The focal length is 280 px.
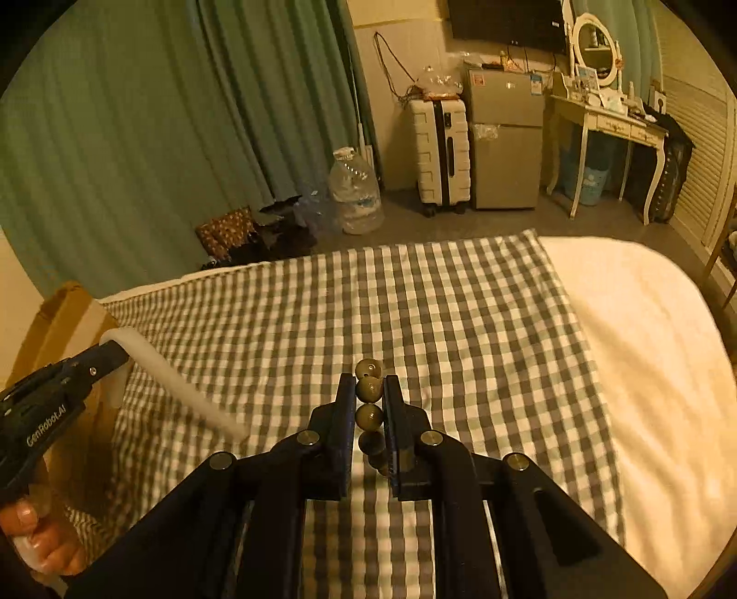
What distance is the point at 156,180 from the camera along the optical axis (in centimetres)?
98.1

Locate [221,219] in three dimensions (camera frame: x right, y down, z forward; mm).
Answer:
(-868, -537, 1474)

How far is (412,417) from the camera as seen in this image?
8.9 centimetres

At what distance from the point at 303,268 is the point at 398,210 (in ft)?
4.509

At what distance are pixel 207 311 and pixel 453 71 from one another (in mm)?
1540

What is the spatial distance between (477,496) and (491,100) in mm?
1487

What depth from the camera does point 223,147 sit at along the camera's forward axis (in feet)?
4.747

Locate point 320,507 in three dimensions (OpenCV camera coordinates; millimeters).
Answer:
(-34, 142, 167)

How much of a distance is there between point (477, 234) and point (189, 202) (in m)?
1.545

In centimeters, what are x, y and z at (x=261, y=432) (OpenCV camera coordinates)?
(-9.1, 10.5, 21.6)

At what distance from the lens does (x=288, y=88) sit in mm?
1342

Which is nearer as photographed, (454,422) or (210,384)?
(454,422)

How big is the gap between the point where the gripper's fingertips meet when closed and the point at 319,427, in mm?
48

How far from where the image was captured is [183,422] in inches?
9.14

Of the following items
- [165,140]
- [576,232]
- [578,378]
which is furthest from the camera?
[576,232]

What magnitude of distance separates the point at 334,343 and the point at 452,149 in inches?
51.68

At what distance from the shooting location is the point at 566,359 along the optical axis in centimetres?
19.6

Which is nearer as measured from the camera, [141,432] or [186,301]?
[141,432]

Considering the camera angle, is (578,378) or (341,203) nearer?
(578,378)

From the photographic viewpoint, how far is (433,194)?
1399 mm

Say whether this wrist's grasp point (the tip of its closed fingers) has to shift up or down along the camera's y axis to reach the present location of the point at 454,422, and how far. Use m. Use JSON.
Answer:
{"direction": "down", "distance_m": 0.048}

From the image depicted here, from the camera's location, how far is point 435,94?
3.373ft

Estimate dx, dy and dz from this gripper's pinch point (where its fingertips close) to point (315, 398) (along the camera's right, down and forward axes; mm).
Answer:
(-45, 38, 101)

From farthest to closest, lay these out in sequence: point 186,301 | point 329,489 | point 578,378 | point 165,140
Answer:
point 165,140 → point 186,301 → point 578,378 → point 329,489

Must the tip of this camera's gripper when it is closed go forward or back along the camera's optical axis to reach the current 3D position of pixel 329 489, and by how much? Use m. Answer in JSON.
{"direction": "back", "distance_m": 0.068}

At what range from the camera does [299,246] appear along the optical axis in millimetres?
1434

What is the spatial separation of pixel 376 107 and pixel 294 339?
1.681 m
